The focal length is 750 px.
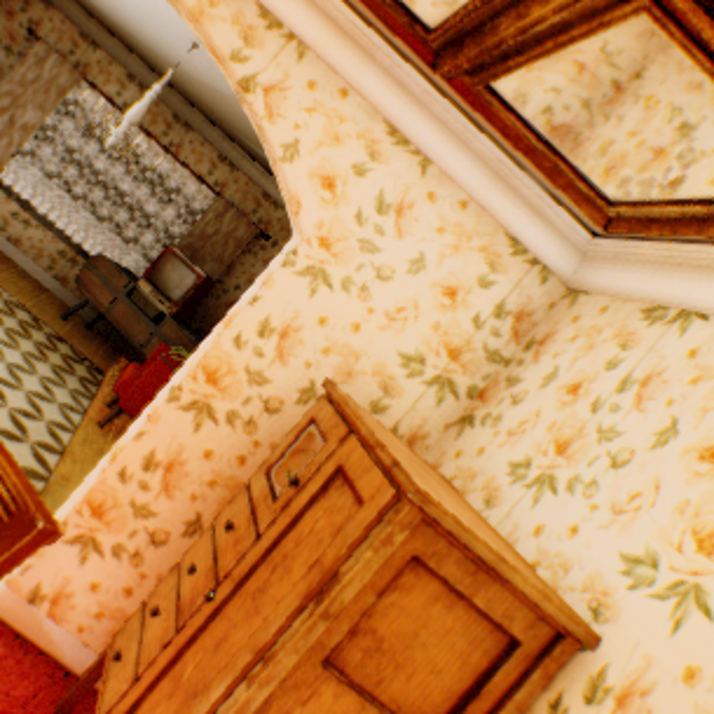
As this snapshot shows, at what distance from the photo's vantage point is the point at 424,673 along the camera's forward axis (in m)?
2.23

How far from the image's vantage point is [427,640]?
2.22 m

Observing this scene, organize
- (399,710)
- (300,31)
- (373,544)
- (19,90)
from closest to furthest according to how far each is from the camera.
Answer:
(373,544)
(399,710)
(300,31)
(19,90)

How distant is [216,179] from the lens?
1001 cm

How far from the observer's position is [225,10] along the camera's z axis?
10.4 feet

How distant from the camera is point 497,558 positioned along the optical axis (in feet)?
6.99

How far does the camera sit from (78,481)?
5.46 m

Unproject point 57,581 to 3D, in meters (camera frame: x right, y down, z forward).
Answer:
(-1.42, 1.05, 3.49)

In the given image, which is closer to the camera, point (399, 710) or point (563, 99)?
point (399, 710)

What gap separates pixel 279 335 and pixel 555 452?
130 centimetres

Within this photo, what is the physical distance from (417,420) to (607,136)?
162 centimetres

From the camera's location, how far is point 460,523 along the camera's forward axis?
209 cm

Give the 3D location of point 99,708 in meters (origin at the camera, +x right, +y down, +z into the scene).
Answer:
(-0.95, 1.27, 2.77)

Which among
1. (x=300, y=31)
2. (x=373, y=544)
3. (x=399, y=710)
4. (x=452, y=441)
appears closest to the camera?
(x=373, y=544)

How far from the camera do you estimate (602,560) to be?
95.8 inches

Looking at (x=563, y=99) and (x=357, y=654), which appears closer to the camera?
(x=357, y=654)

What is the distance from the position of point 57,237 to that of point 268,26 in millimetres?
7445

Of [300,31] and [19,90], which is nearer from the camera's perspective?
[300,31]

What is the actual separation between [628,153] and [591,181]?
1.36 feet

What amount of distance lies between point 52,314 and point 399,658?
25.6 ft

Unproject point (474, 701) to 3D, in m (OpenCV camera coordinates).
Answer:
(0.31, 0.95, 2.25)

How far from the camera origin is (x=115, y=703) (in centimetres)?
269

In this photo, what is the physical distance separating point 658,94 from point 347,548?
1.57 metres
